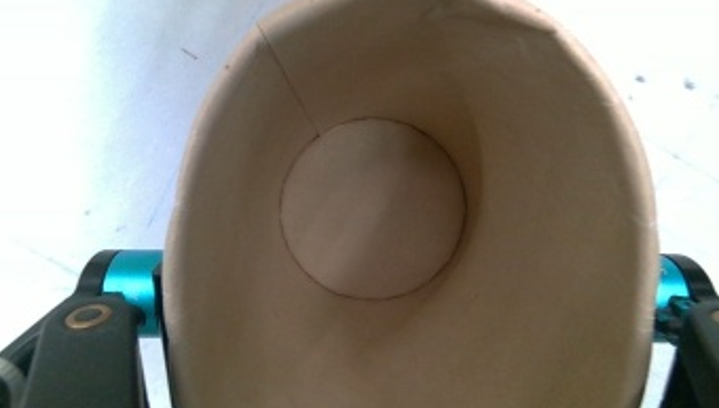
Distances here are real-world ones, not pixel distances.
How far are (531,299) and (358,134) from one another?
0.196 ft

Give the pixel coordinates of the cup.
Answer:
(385, 212)

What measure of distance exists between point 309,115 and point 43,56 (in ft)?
0.332

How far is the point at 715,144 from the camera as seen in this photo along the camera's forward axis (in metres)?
0.137

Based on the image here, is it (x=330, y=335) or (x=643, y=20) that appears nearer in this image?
(x=330, y=335)

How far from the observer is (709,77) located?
0.442 ft

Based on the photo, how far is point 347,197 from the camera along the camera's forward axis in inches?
4.70

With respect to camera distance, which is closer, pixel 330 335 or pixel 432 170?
pixel 330 335

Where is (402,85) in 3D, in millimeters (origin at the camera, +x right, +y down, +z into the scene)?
(7, -20, 79)

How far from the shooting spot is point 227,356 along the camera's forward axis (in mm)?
63

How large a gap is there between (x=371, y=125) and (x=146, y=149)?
7.0cm

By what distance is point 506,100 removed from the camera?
0.064 metres

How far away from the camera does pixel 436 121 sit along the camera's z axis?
96mm

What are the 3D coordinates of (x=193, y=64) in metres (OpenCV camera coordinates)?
(-0.049, -0.041, 0.132)

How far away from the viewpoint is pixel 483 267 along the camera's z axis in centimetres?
9.5

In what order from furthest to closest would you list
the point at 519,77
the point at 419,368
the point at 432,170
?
the point at 432,170 → the point at 419,368 → the point at 519,77

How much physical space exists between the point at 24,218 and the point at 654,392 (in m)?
0.196

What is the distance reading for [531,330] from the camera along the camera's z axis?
0.072 metres
